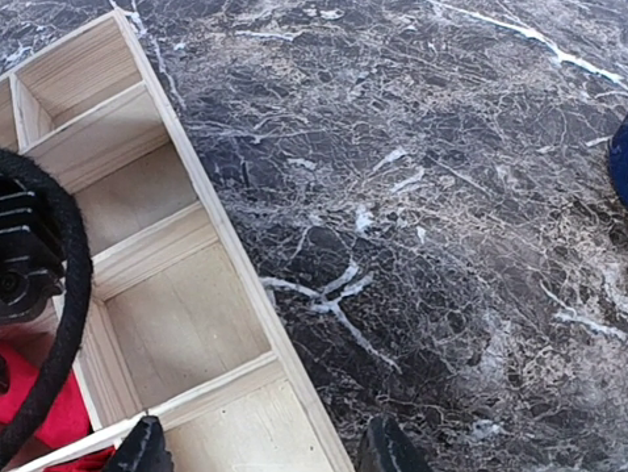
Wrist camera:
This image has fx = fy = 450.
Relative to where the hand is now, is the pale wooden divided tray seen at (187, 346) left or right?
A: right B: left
B
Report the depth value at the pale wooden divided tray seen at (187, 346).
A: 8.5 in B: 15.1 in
A
